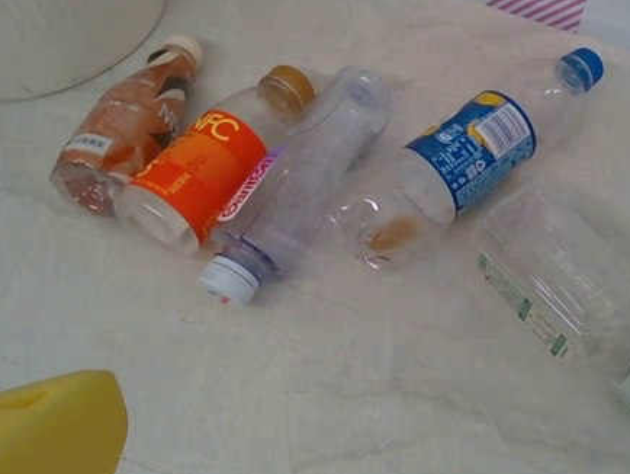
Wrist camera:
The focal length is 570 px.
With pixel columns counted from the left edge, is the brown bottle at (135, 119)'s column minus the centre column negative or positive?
Negative
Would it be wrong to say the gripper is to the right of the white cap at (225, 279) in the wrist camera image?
No
